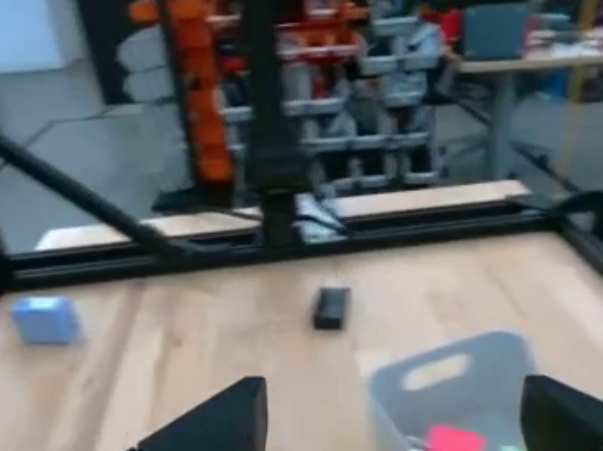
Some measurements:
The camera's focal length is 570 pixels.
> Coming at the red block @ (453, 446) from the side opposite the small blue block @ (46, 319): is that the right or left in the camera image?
Right
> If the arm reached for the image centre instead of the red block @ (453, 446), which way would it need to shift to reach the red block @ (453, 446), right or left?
Right
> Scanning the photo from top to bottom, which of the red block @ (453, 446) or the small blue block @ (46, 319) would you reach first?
The small blue block
